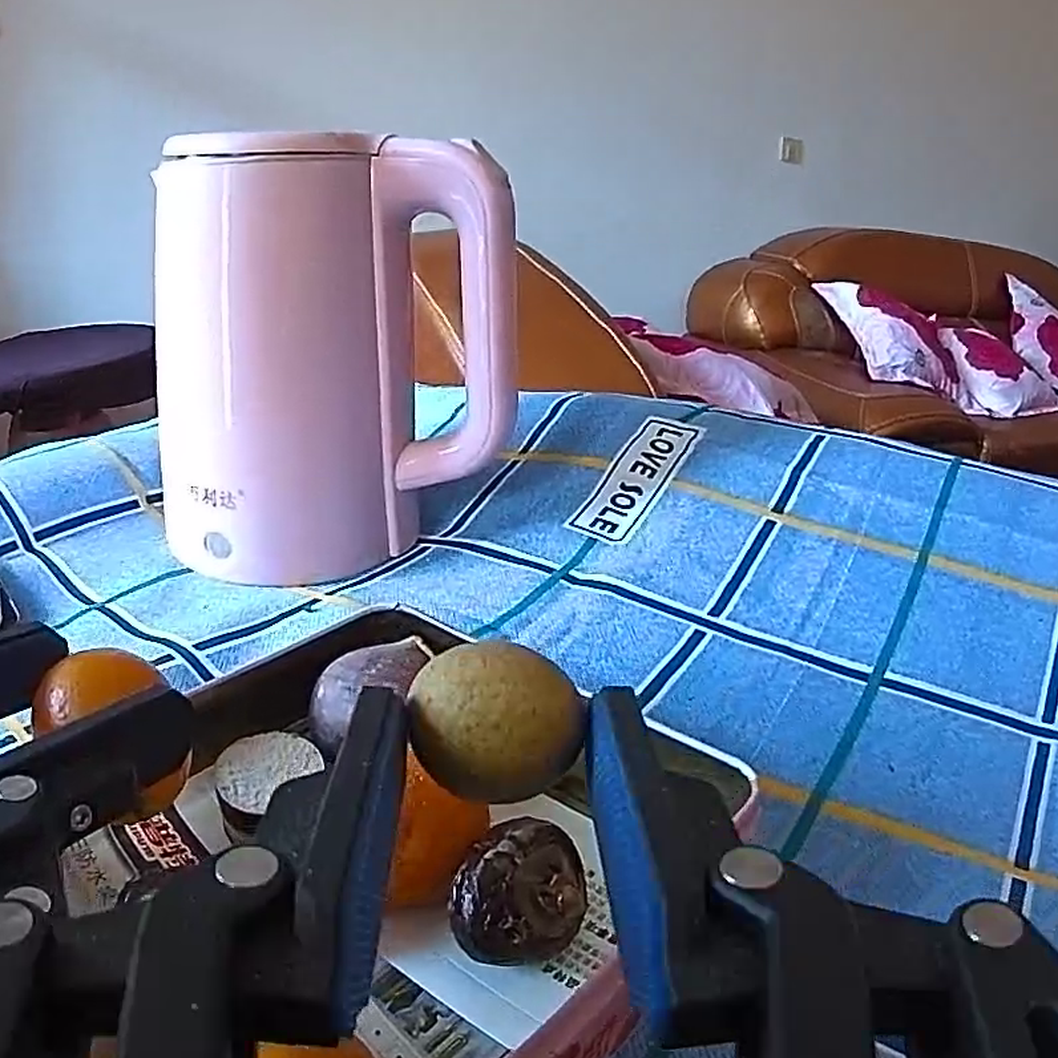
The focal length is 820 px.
> Suppose a gust pushed the pink electric kettle at (282, 241) rightward in the camera's view. Would that bring it nearer to the brownish fruit at (496, 714) side to side?
A) no B) yes
B)
> Suppose the brownish fruit at (496, 714) slid a tiny bit right within the picture. Would its on-screen distance from the pink electric kettle at (282, 241) grow?
A) no B) yes
B)
> Viewing this photo on a small screen that starts at the top and scrolls down, which of the brownish fruit at (496, 714) or the pink electric kettle at (282, 241) comes into view last?
A) the pink electric kettle B) the brownish fruit
B)
